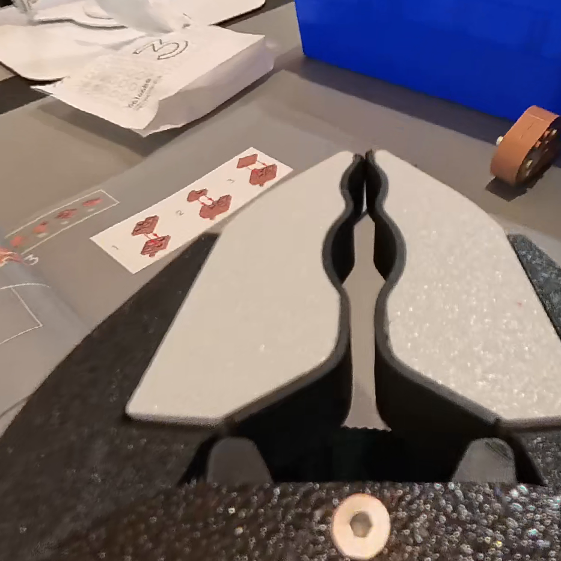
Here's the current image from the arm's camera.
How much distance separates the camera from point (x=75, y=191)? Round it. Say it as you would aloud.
Twenty-nine centimetres.
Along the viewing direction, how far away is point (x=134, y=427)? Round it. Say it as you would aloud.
Seven centimetres.
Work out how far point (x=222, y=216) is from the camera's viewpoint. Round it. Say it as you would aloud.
Twenty-six centimetres.
